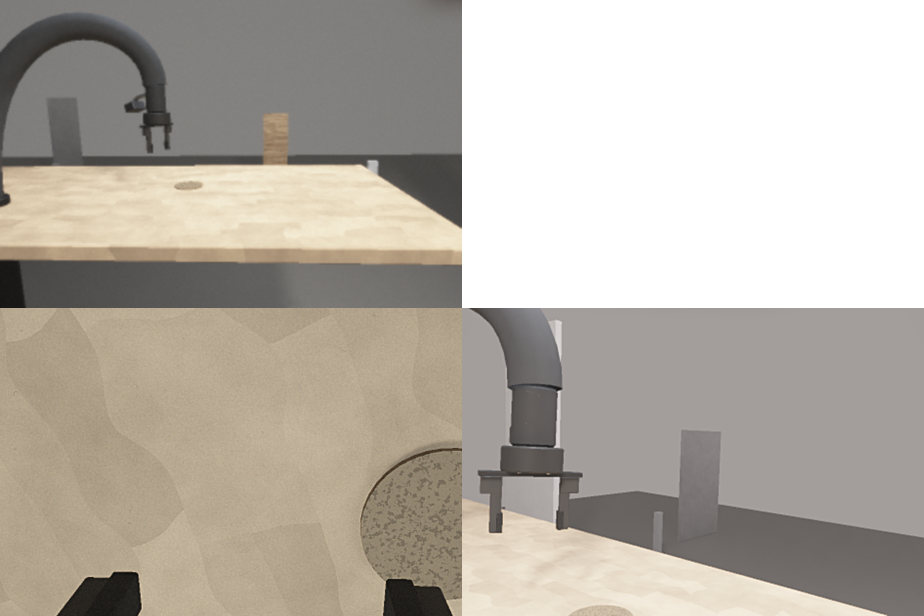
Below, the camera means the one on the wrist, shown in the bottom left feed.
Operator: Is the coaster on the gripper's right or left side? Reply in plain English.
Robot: Measured against the claw, the coaster lies right.
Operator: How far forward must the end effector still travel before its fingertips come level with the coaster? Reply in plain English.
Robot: The fingertips would come level with the coaster after a forward move of 11.0 centimetres.
